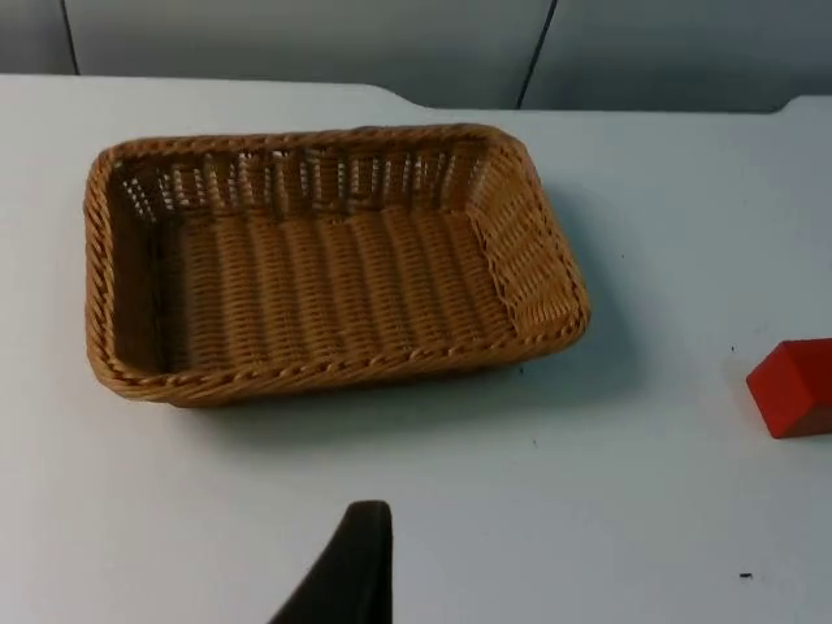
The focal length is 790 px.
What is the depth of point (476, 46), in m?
0.715
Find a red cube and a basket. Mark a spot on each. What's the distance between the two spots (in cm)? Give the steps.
Red cube: at (789, 384), depth ≈ 52.3 cm
Basket: at (278, 263), depth ≈ 55.7 cm
Offset in the image plane ≈ 34.9 cm
Depth offset = 55.7 - 52.3 = 3.4 cm
Straight-line distance = √(offset in the image plane² + depth offset²) = √(34.9² + 3.4²) = 35.1 cm
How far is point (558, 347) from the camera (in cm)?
48.6
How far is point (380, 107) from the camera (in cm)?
67.9
